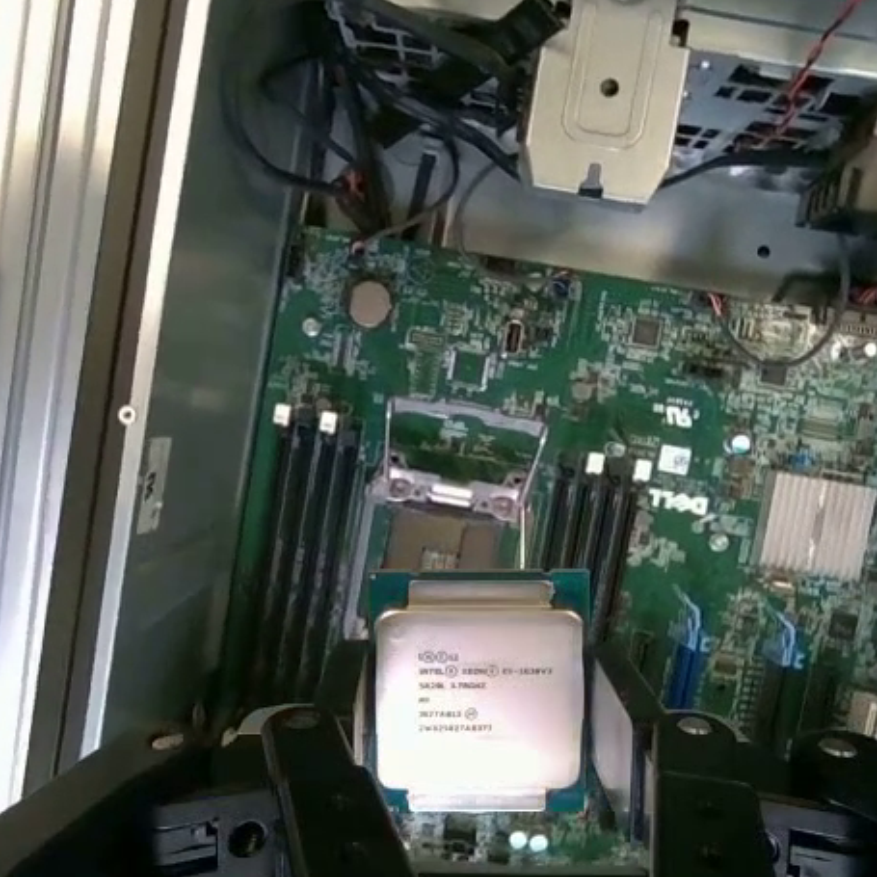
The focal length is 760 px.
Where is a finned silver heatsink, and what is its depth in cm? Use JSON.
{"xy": [814, 519], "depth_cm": 32.0}
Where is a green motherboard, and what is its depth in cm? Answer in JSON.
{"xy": [635, 382], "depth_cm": 33.3}
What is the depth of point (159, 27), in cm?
18.5
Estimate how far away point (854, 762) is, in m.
0.096
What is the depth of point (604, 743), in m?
0.131
